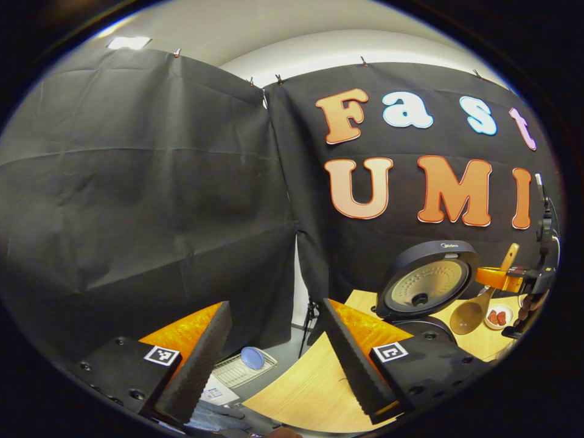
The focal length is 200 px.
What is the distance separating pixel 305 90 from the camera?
3.036 ft

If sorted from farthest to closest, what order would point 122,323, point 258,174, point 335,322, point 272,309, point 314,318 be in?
1. point 314,318
2. point 272,309
3. point 258,174
4. point 122,323
5. point 335,322

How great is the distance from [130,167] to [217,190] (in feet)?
1.119

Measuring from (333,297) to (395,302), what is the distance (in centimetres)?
93.8

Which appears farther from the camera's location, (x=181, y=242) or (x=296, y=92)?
(x=296, y=92)

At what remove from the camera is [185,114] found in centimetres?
50.9

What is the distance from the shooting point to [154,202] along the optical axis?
17.08 inches

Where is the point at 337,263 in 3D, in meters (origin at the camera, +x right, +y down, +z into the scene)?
(0.282, 0.304, 1.128)

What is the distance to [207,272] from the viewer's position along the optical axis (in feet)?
1.947

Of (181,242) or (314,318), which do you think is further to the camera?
(314,318)

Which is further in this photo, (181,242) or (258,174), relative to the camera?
(258,174)

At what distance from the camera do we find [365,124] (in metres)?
0.793

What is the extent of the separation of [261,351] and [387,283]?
52.13 inches

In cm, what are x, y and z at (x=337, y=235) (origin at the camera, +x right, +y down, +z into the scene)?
(25.5, 10.2, 106.8)

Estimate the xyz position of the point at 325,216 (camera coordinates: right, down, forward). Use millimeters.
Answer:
(194, -14, 1102)

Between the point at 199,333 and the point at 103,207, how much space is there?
1.472ft

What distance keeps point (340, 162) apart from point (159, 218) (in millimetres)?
840

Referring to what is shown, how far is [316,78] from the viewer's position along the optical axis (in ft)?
2.811

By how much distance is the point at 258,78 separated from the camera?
1038mm

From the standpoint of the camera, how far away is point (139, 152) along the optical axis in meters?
0.374

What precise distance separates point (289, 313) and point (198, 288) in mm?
960

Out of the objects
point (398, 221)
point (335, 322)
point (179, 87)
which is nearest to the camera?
point (335, 322)

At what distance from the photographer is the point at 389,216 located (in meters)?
0.822
